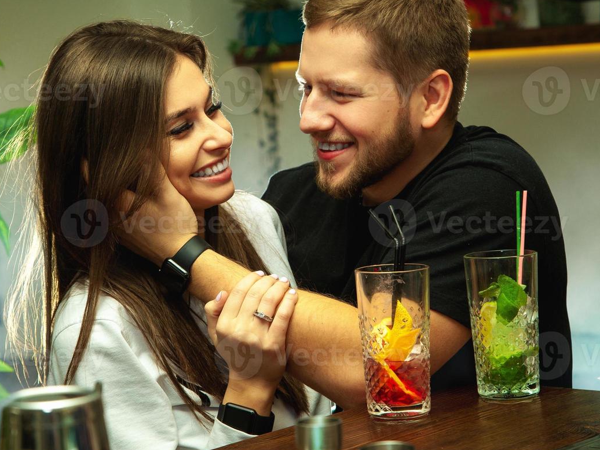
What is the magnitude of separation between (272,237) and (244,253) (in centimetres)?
13

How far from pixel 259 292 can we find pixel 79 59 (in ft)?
1.75

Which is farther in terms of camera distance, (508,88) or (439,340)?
(508,88)

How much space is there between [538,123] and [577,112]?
6.3 inches

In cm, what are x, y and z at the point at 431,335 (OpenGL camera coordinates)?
(20, -17, -132)

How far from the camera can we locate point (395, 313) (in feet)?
3.69

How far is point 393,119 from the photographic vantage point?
169 centimetres

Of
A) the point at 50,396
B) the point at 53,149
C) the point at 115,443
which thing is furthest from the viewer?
the point at 53,149

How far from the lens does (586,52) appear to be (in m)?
3.46

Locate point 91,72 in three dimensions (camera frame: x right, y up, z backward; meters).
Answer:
(-0.36, 0.26, -1.48)

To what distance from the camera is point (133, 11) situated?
11.5 feet

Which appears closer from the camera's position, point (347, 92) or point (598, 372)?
point (347, 92)

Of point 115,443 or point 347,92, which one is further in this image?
point 347,92

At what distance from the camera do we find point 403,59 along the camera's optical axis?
5.53ft

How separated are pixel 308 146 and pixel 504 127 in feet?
2.96

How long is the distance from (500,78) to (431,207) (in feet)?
7.64

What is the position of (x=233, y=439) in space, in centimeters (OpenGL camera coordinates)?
(-10, -31, -126)

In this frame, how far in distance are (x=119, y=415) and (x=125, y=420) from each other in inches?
0.5

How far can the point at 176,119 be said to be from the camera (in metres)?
1.51

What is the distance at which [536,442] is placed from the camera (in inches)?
39.7

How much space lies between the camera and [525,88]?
361 centimetres

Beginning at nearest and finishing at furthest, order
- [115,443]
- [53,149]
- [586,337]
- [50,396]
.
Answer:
1. [50,396]
2. [115,443]
3. [53,149]
4. [586,337]

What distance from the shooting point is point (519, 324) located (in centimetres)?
118
